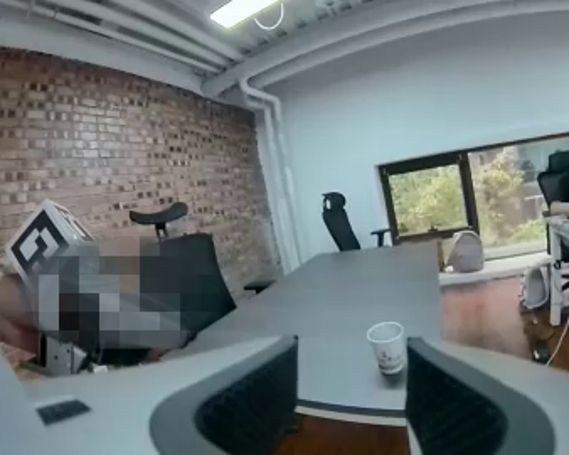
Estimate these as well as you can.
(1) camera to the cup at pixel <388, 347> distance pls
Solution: 43.3 centimeters.
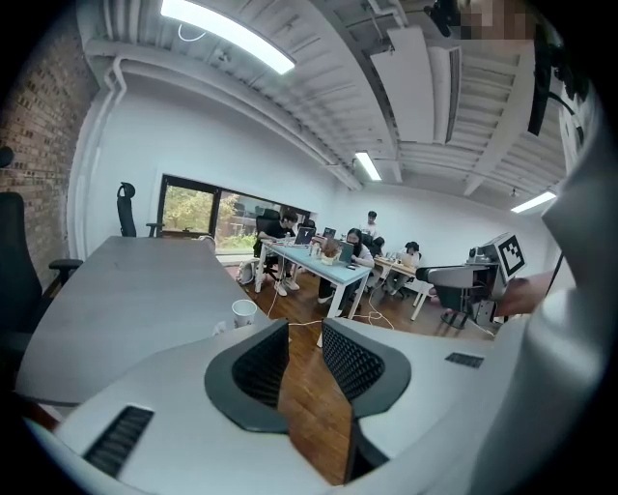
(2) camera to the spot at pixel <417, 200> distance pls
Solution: 329.4 centimeters.
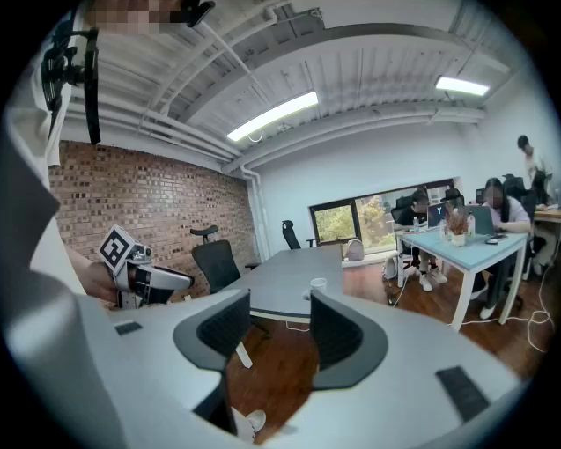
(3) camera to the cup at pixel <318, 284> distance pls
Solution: 58.7 centimeters.
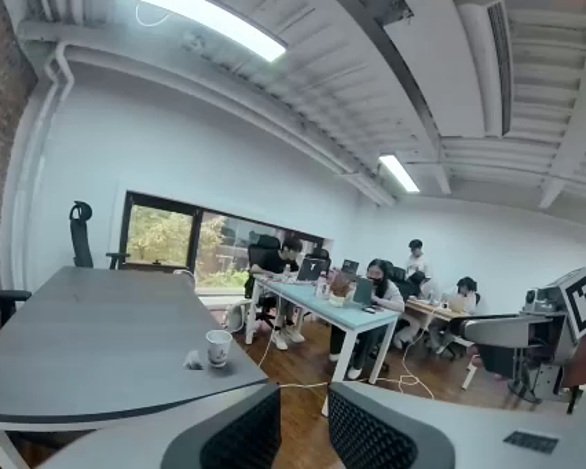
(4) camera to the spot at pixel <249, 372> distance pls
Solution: 48.8 centimeters.
